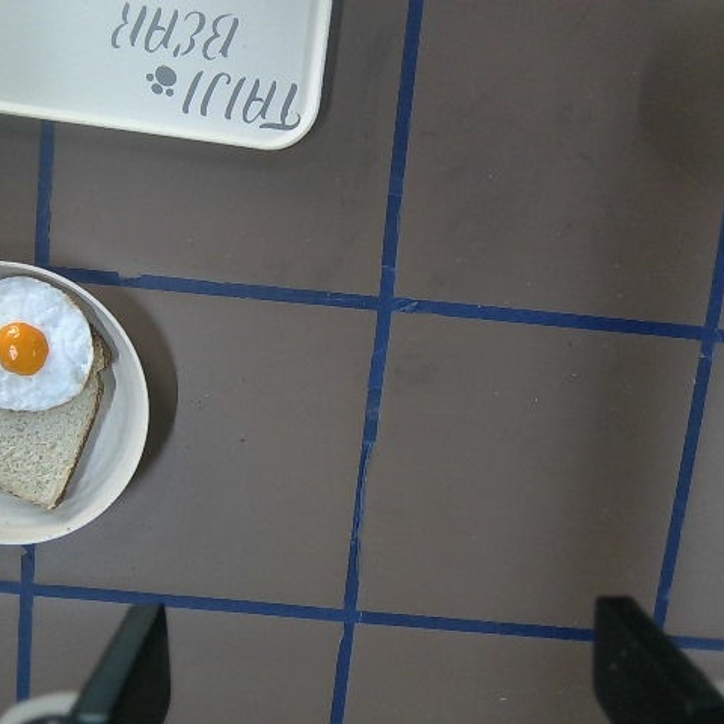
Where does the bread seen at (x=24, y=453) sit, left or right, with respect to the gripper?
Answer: To reach the bread seen at (x=24, y=453), the hand has to go left.
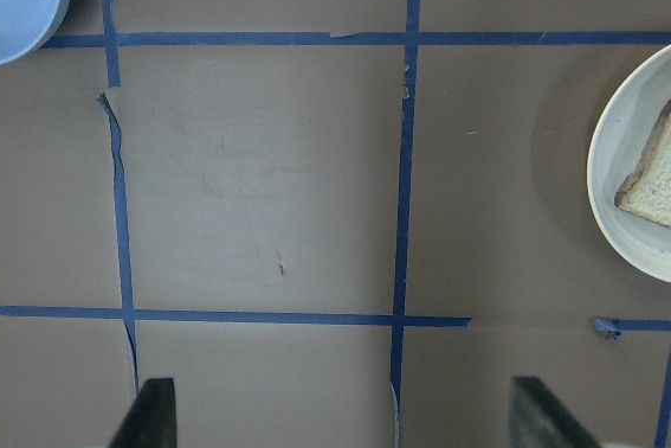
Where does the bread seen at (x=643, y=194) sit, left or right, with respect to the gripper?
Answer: To reach the bread seen at (x=643, y=194), the hand has to go right.
